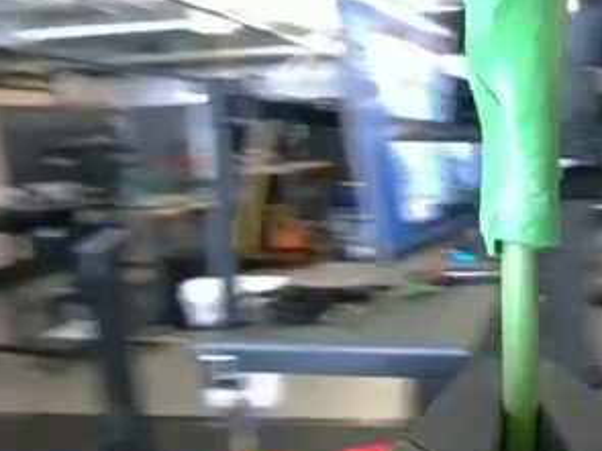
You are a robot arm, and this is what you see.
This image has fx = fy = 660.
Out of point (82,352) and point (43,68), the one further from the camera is point (43,68).
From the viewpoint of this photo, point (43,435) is 3.3m away.
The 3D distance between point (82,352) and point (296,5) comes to 2.6m.
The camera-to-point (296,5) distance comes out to 4.7m.
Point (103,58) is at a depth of 5.3m.
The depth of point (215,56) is 5.2m.
